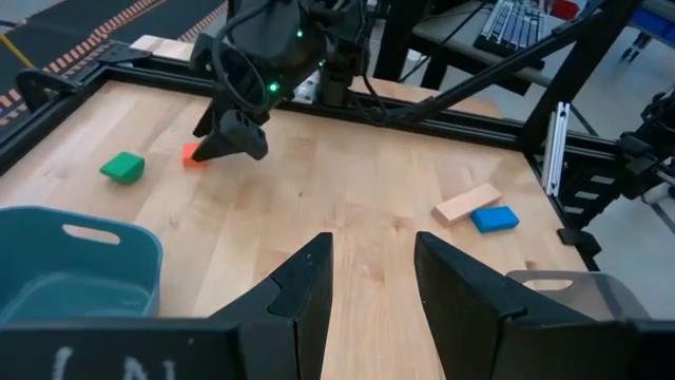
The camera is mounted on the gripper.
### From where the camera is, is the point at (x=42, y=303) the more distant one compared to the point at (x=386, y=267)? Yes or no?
No

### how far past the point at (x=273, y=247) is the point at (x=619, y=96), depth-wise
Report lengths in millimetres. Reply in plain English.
Depth-wise, the point at (x=619, y=96) exceeds the point at (x=273, y=247) by 2846mm.

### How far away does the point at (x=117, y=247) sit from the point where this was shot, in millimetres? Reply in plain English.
Relative to the camera, the point at (x=117, y=247) sits at a depth of 292mm.

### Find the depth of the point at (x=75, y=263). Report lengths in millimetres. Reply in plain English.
The estimated depth of the point at (x=75, y=263) from the camera is 307mm.

